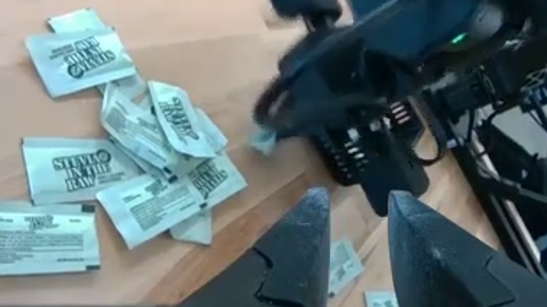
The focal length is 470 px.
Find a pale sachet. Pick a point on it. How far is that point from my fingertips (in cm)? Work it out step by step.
Where the fingertips would meet: at (365, 216), depth ~ 11.0 cm
Pale sachet: at (75, 167), depth ~ 25.0 cm
Ahead = object depth - fingertip depth = 25.0 - 11.0 = 14.0 cm
Right of the fingertips ~ -14.2 cm
Down from the fingertips ~ -0.1 cm
Distance = sqrt(ahead**2 + right**2 + down**2) = sqrt(14.0**2 + (-14.2)**2 + (-0.1)**2) = 19.9 cm
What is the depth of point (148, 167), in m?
0.283
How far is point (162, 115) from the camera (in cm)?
30.4
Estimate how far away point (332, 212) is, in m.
0.420
